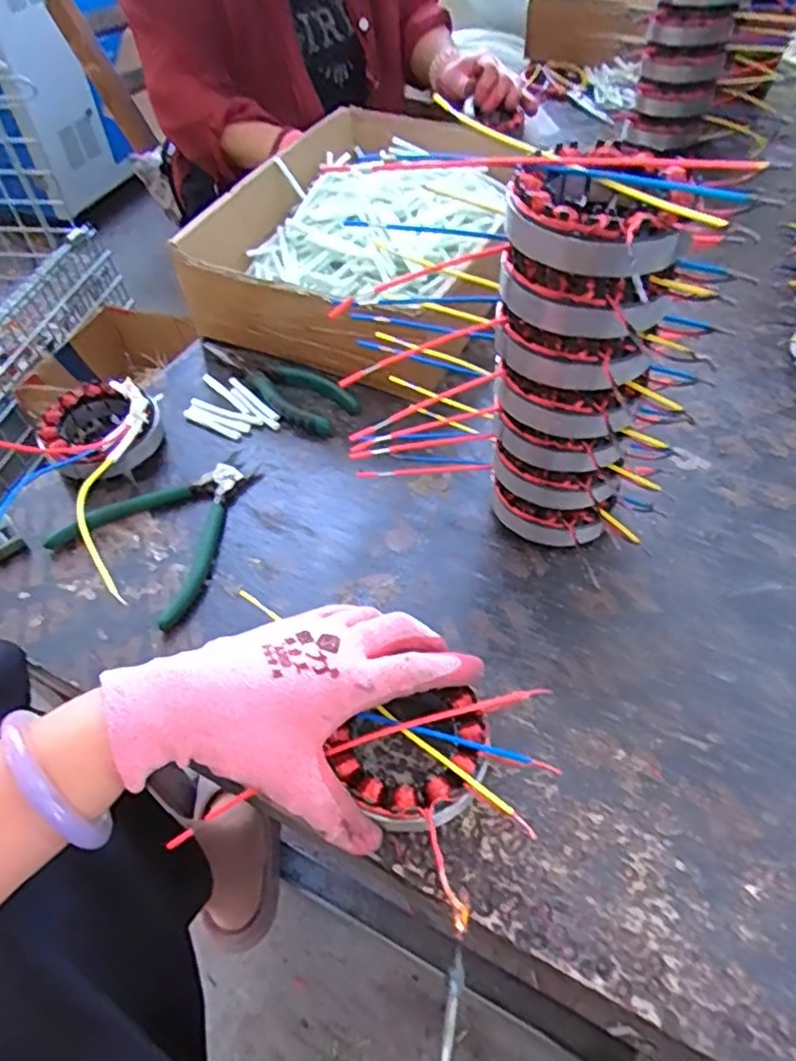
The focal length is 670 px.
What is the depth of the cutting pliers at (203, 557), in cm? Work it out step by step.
Opposite edges: (259, 478), (158, 620)
Real size across the view ~ 12.5 cm
Size in the image = sqrt((259 - 158)**2 + (620 - 478)**2) = 174 px
Depth = focal length * real size / size in the image = 670 * 12.5 / 174 = 48.1 cm
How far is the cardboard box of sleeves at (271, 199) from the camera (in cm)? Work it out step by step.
Opposite edges: (178, 283), (443, 375)
Real size across the view ~ 27.0 cm
Size in the image = sqrt((443 - 178)**2 + (375 - 283)**2) = 281 px
Depth = focal length * real size / size in the image = 670 * 27.0 / 281 = 64.4 cm
